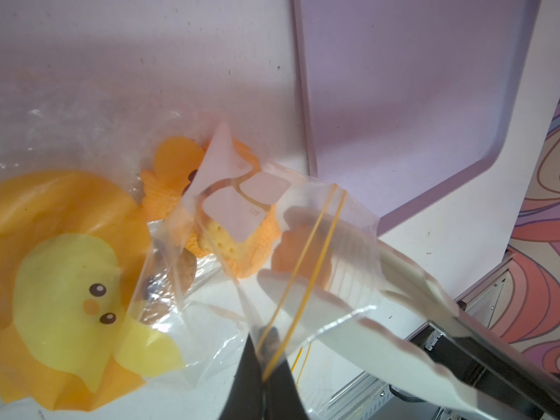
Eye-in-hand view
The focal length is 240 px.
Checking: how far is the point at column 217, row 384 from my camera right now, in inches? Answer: Looks like 8.4 inches.
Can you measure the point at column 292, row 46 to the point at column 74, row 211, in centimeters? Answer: About 15.1 centimeters.
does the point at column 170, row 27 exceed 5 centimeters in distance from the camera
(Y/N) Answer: Y
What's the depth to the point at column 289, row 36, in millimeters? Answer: Somewhere near 148 millimeters.
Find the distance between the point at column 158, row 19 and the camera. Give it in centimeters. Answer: Looks like 10.9 centimeters.
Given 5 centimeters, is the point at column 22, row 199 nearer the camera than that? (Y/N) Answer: N
